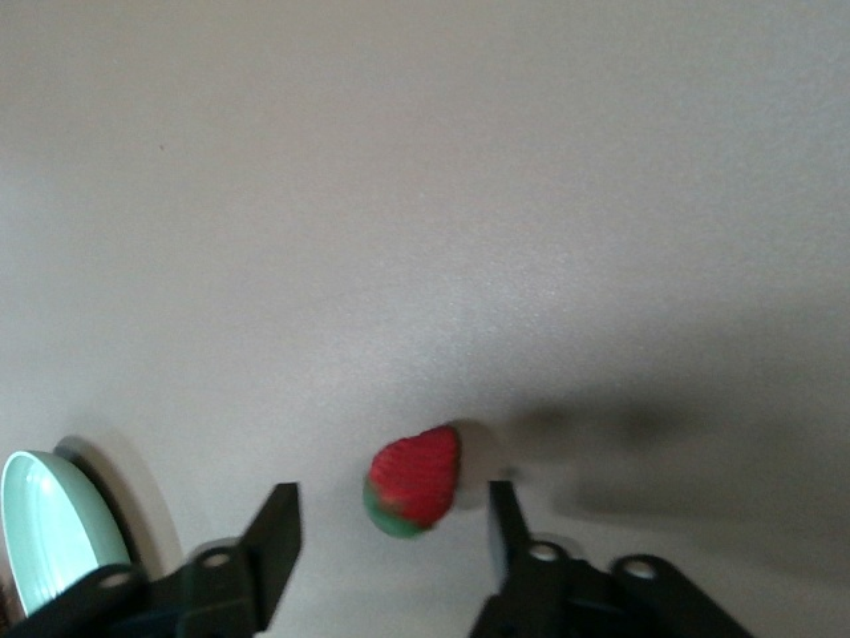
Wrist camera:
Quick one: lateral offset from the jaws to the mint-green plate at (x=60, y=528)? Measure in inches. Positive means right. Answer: -10.6
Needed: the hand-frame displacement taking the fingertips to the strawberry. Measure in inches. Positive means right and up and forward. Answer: 0.2, 0.5, -0.3
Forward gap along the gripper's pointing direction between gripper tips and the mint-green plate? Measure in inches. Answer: 8.5
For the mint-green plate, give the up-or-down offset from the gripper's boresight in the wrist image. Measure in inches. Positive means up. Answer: -4.9
